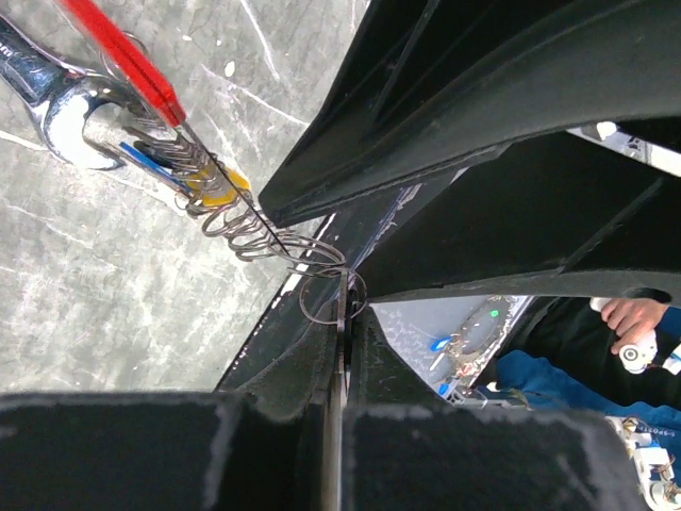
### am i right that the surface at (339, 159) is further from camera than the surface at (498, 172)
No.

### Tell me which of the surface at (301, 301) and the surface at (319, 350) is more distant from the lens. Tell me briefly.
Farther: the surface at (301, 301)

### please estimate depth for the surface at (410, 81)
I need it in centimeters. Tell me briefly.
9.5 cm from the camera.

